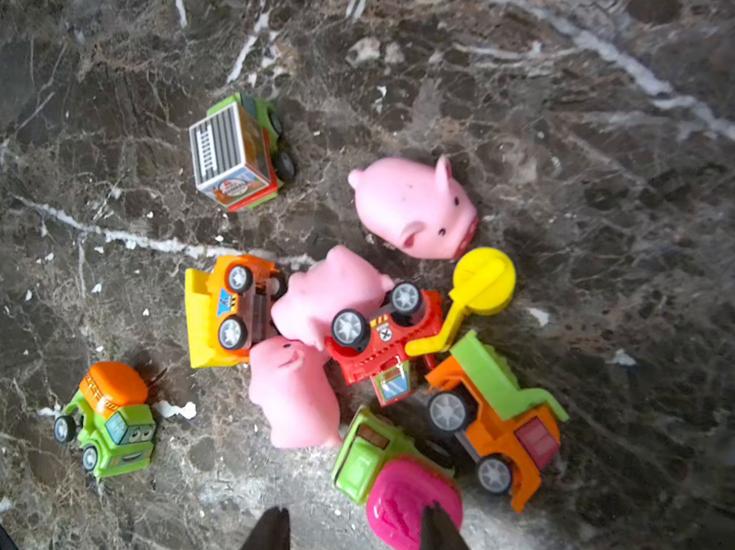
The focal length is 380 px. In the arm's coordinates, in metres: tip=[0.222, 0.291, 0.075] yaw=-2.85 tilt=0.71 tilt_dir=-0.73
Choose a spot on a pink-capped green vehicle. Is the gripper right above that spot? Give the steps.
Pink-capped green vehicle: pixel (390, 487)
Spot straight below the gripper: (387, 486)
Offset right in the picture ≈ 0.001 m
Offset up in the picture ≈ 0.000 m
Picture right, in the arm's axes = (cos(yaw), sin(yaw)) = (cos(-2.85), sin(-2.85)) = (-0.958, -0.287)
Picture up, in the arm's axes = (-sin(yaw), cos(yaw)) = (0.287, -0.958)
Move = offset right × picture right + offset up × picture up = 0.001 × (-0.958, -0.287) + 0.000 × (0.287, -0.958) = (-0.001, 0.000) m
Target = tip + move = (0.222, 0.291) + (-0.001, 0.000) = (0.221, 0.291) m
Length of the move = √((-0.001)² + 0.000²) = 0.001 m
Lined up (within 0.02 m)? 0.001 < 0.02, so yes
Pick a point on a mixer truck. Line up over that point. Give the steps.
Mixer truck: pixel (113, 421)
Spot straight below the gripper: (387, 486)
Offset right in the picture ≈ -0.142 m
Offset up in the picture ≈ 0.008 m
Picture right, in the arm's axes = (cos(yaw), sin(yaw)) = (cos(-2.85), sin(-2.85)) = (-0.958, -0.287)
Picture up, in the arm's axes = (-sin(yaw), cos(yaw)) = (0.287, -0.958)
Move = offset right × picture right + offset up × picture up = -0.142 × (-0.958, -0.287) + 0.008 × (0.287, -0.958) = (0.138, 0.033) m
Target = tip + move = (0.222, 0.291) + (0.138, 0.033) = (0.360, 0.324) m
Length of the move = √(0.138² + 0.033²) = 0.142 m
Lined up before the move (within 0.02 m)? 0.142 ≥ 0.02, so no
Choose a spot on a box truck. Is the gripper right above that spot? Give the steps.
Box truck: pixel (239, 151)
Spot straight below the gripper: (387, 486)
Offset right in the picture ≈ -0.059 m
Offset up in the picture ≈ 0.115 m
Picture right, in the arm's axes = (cos(yaw), sin(yaw)) = (cos(-2.85), sin(-2.85)) = (-0.958, -0.287)
Picture up, in the arm's axes = (-sin(yaw), cos(yaw)) = (0.287, -0.958)
Move = offset right × picture right + offset up × picture up = -0.059 × (-0.958, -0.287) + 0.115 × (0.287, -0.958) = (0.090, -0.093) m
Target = tip + move = (0.222, 0.291) + (0.090, -0.093) = (0.312, 0.198) m
Length of the move = √(0.090² + (-0.093)²) = 0.129 m
Lined up (within 0.02 m)? 0.129 ≥ 0.02, so no
